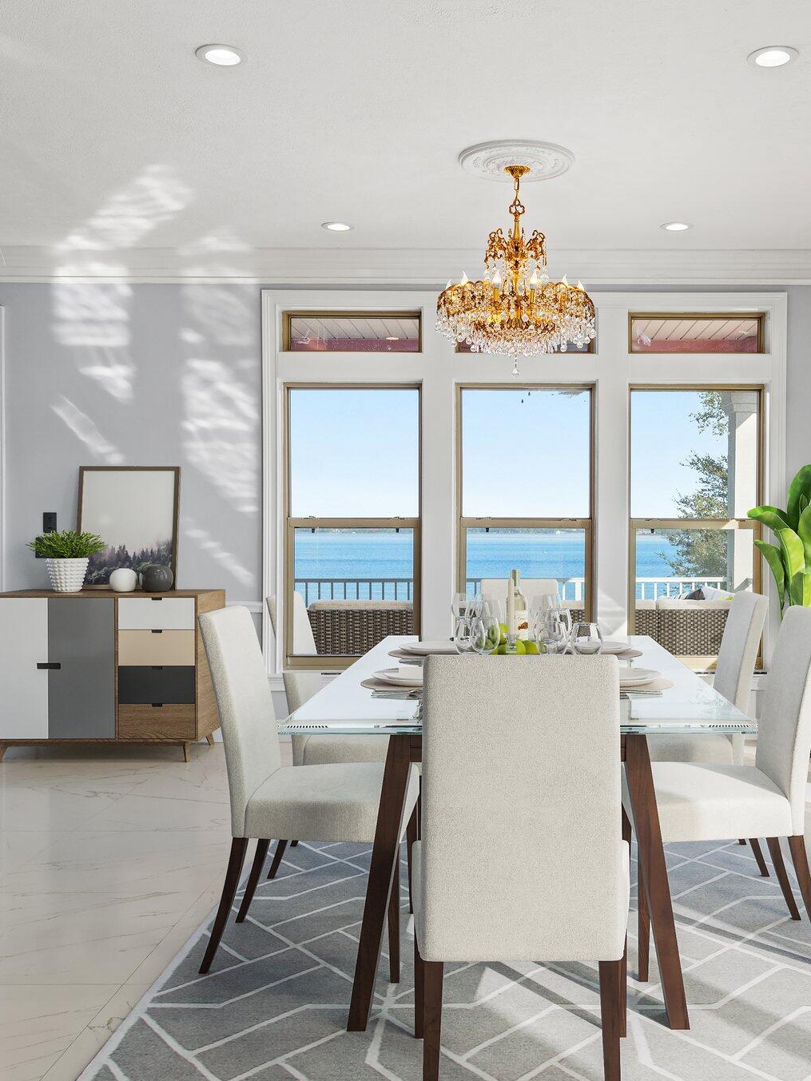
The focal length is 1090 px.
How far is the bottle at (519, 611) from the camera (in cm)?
388.5
